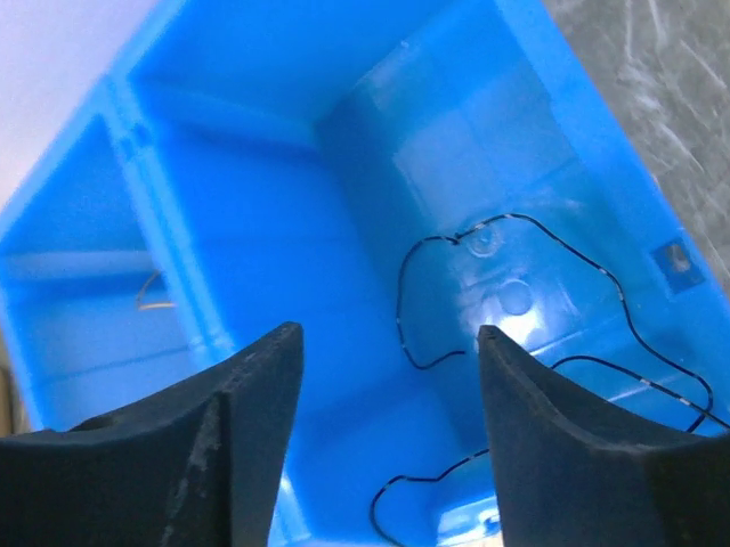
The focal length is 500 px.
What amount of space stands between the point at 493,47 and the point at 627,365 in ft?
0.521

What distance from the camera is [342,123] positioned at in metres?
0.281

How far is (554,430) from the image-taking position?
69 millimetres

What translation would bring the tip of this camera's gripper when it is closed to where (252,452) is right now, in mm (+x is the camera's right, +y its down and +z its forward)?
(-30, 19, -46)

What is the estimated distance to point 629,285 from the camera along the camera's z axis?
0.665ft

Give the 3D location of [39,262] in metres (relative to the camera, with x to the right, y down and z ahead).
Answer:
(-0.187, -0.006, 0.300)

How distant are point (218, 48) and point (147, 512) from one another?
196 mm

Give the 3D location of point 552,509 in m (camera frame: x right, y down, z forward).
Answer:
(0.027, 0.034, 0.069)

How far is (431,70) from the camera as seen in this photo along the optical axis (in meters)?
0.249

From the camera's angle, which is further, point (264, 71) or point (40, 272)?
point (40, 272)

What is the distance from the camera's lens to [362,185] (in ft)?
0.909

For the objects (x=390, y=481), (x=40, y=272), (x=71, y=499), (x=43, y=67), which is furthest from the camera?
(x=40, y=272)

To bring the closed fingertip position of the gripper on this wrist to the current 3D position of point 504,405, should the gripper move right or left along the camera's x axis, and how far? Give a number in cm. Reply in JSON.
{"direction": "right", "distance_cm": 2.2}

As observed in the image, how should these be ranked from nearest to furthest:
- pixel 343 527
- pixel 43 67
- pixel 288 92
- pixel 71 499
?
pixel 71 499
pixel 343 527
pixel 288 92
pixel 43 67

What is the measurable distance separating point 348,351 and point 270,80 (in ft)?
0.440

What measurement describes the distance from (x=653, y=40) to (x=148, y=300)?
320 mm

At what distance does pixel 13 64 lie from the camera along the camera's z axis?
27.0cm

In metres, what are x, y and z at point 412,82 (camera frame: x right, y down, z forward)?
(0.025, -0.099, 0.255)

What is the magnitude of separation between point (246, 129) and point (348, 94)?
2.49 inches

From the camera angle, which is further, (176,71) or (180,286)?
(176,71)

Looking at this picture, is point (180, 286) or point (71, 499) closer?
point (71, 499)

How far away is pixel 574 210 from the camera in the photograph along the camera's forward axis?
8.44 inches

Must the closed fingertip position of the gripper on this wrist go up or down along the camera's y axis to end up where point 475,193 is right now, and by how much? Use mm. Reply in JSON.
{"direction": "up", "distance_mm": 58}

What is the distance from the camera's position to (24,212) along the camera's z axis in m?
0.265

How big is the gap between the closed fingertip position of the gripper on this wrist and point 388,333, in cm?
10.4

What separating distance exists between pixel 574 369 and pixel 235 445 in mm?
172

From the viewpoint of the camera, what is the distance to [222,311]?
0.612 feet
